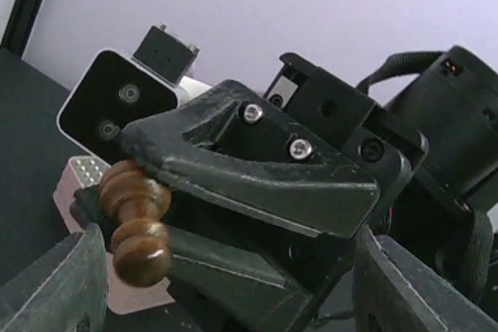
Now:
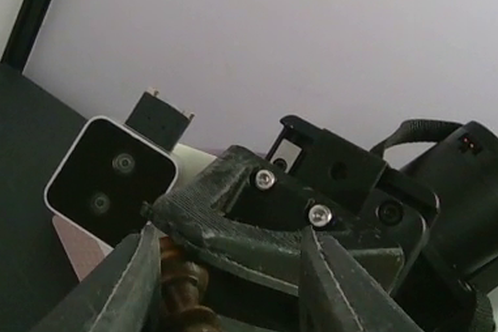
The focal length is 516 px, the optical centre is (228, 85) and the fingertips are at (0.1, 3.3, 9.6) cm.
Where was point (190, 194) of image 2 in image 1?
[163, 122]
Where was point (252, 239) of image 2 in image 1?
[215, 166]
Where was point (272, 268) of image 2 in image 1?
[236, 193]
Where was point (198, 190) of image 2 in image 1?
[174, 119]
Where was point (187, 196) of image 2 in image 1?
[159, 124]
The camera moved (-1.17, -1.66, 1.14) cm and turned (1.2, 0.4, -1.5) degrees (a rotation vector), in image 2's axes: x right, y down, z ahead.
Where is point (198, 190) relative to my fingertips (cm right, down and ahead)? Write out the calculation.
In image 1: (174, 119)
Lens distortion: small
With the camera's turn undone = (174, 119) rotated by (-1.2, -0.4, 1.5) degrees = (169, 128)
Parallax in y = 128 - 190 = -62 px
Pixels from centre = 128 - 85 = 43 px
Depth = (focal length * move down - pixels from centre * move ahead) / parallax = (516 * (-1.66) - 43 * 1.14) / (-62) = (-856.56 - 49.02) / (-62) = -905.58 / (-62) = 14.6 cm
Right of the camera = (x - centre x) * depth / focal length = (198 - 228) * 14.6 / 516 = -0.8 cm
Down from the camera = (y - centre y) * depth / focal length = (190 - 85) * 14.6 / 516 = 3.0 cm
Offset = (right, down, depth) - fingertips = (-0.8, 3.0, 14.6) - (0.1, 3.3, 9.6) = (-0.9, -0.3, 5.0) cm
If I closed now, would that point be between the fingertips? no
